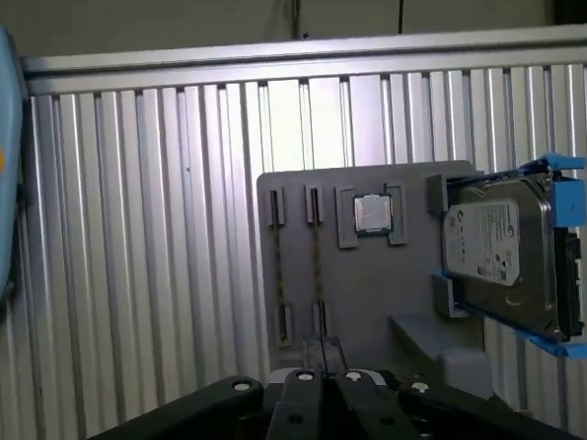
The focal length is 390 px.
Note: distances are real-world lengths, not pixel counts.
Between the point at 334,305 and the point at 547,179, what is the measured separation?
8.21 inches

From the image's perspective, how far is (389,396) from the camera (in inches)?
3.89

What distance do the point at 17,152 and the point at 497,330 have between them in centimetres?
47.6

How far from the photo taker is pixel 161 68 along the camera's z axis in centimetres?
37.7

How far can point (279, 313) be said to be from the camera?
1.172 feet

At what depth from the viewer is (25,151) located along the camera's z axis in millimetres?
372

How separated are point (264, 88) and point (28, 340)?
0.335 metres

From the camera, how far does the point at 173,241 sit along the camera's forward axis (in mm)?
373

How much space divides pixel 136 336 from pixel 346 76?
1.064 ft

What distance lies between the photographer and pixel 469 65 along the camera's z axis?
378 millimetres

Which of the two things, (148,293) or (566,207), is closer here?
(566,207)

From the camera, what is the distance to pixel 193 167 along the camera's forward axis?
0.373m

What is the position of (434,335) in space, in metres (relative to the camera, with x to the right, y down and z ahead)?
(0.110, 0.091, 0.302)

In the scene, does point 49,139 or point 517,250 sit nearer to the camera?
point 517,250

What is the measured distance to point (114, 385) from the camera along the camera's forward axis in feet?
1.219

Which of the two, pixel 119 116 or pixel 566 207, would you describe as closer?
pixel 566 207

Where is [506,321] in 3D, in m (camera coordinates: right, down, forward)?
(0.150, 0.071, 0.271)

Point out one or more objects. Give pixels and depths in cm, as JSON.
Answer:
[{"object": "ram", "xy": [317, 272], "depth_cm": 36.8}, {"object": "hard drive", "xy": [499, 247], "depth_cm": 27.4}, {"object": "grey holder tray", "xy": [371, 313], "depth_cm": 37.0}]
